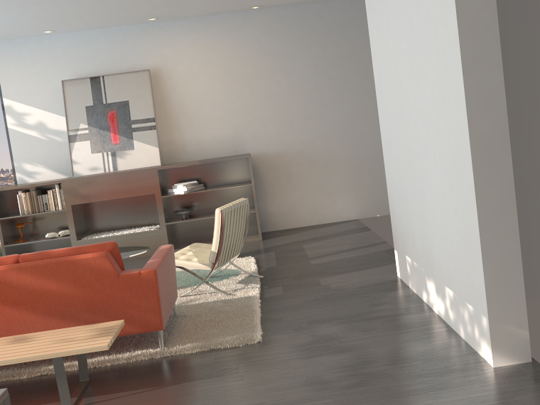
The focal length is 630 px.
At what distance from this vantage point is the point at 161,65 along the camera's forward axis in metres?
8.83

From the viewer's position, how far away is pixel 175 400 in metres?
3.66

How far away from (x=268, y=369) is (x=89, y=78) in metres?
6.02

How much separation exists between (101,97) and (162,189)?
1528mm

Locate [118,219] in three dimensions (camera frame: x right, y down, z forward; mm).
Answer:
(-2000, 228, 8387)

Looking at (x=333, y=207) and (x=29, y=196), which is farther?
(x=333, y=207)

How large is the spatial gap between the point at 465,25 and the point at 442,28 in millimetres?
257

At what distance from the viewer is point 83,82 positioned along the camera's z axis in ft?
28.5

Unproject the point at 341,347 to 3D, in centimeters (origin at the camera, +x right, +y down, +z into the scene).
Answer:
(46, 94, 411)

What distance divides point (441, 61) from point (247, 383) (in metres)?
2.20

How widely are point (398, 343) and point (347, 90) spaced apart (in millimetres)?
5533

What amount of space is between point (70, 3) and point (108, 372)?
453cm

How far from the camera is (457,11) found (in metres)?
3.25

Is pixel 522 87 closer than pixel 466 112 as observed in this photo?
No

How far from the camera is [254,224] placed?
898 centimetres

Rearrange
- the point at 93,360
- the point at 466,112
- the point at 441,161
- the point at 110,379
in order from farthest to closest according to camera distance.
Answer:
the point at 93,360 > the point at 110,379 > the point at 441,161 > the point at 466,112

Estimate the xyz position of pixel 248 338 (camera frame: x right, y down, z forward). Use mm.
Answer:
(-152, 958, 4478)

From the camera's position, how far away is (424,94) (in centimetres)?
404

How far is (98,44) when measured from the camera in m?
8.77

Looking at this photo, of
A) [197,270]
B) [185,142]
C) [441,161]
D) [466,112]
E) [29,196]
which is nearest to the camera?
[466,112]

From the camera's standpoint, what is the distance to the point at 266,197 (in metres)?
9.09

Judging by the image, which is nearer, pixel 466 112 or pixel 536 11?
pixel 466 112

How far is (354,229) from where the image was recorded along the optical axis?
8.39 metres
